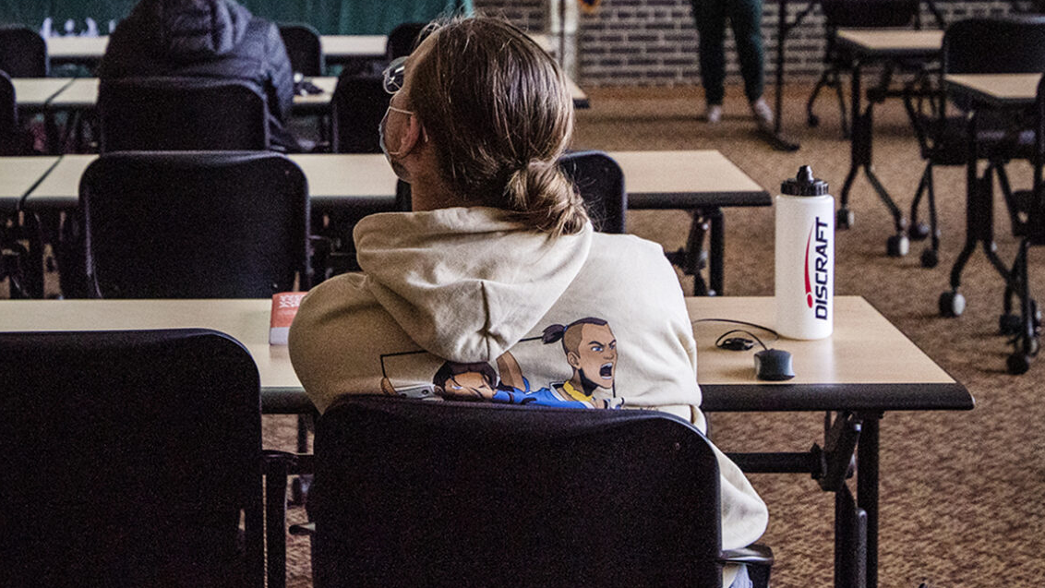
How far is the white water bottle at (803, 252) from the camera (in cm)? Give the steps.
Edges: (805, 165), (803, 339)
Actual span ≈ 24.9 cm
Span in the image = √((805 - 803)² + (339 - 165)²) = 174 px
Focal length ≈ 1710 px
Distance from the camera = focal length × actual span / span in the image = 1710 × 24.9 / 174 = 244.7 cm
